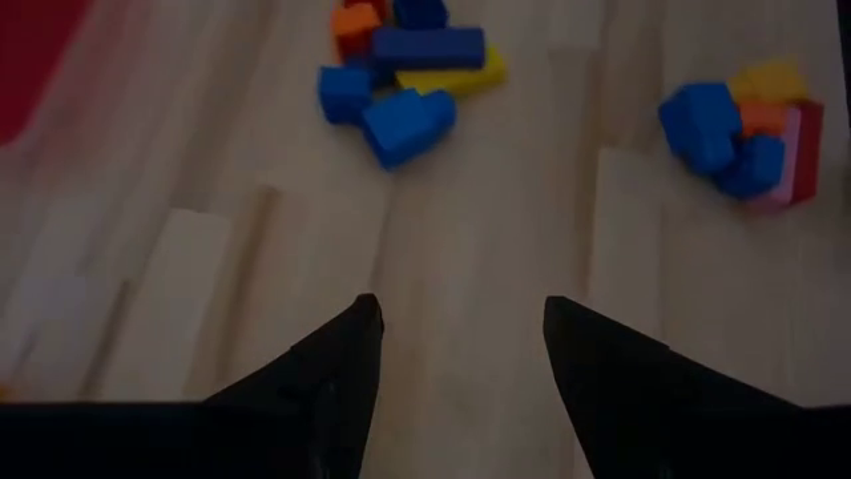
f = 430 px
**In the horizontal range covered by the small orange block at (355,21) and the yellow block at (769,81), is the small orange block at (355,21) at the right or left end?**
Left

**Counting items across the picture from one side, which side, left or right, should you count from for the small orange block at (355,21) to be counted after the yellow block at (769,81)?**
Right

